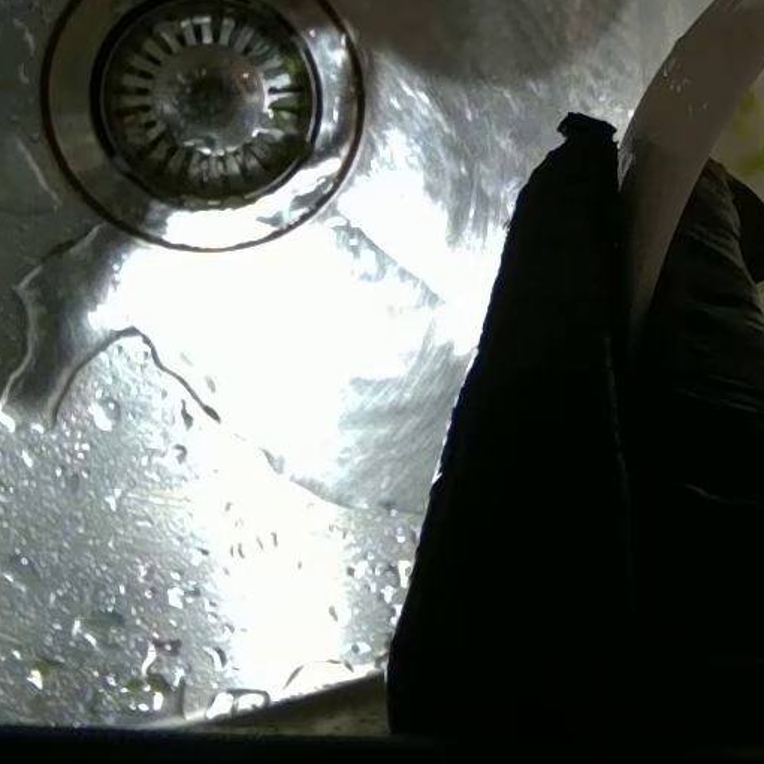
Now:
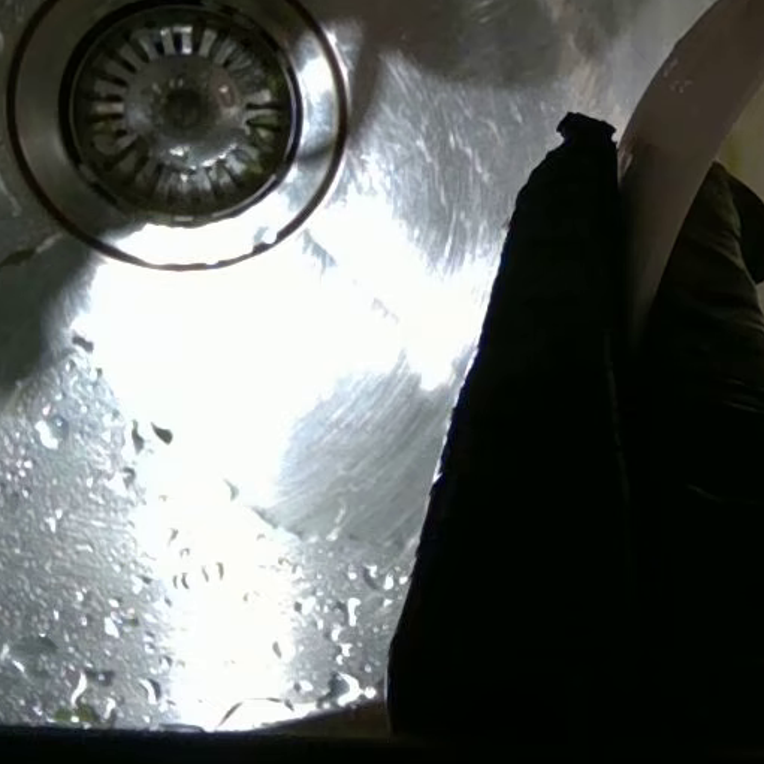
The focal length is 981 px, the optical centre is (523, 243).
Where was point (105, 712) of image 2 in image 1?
[174, 680]
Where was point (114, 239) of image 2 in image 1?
[152, 227]
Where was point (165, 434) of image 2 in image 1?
[211, 411]
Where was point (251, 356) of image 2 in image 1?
[290, 331]
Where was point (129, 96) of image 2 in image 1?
[156, 88]
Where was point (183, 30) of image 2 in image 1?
[202, 21]
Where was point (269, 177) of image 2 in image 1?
[295, 157]
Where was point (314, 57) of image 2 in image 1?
[330, 38]
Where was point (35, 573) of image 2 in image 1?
[99, 550]
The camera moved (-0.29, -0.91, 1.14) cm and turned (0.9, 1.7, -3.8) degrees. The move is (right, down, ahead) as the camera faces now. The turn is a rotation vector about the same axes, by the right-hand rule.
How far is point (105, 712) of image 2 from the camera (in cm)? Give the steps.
In image 1: (174, 680)
Lens distortion: small
With the camera's turn undone = (174, 680) rotated by (-0.9, -1.7, 3.8) degrees = (109, 678)
Disparity in y = 678 - 712 = -34 px
Pixels from centre = 678 - 243 = 435 px
Depth = (focal length × move down - pixels from centre × move ahead) / disparity = (981 × (-0.91) - 435 × 1.14) / (-34) = (-892.71 - 495.9) / (-34) = -1388.61 / (-34) = 40.8 cm
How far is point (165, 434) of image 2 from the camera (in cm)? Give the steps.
In image 1: (211, 411)
Lens distortion: small
With the camera's turn undone = (211, 411) rotated by (-0.9, -1.7, 3.8) degrees = (167, 406)
Disparity in y = 406 - 434 = -28 px
Pixels from centre = 406 - 243 = 163 px
Depth = (focal length × move down - pixels from centre × move ahead) / disparity = (981 × (-0.91) - 163 × 1.14) / (-28) = (-892.71 - 185.82) / (-28) = -1078.53 / (-28) = 38.5 cm
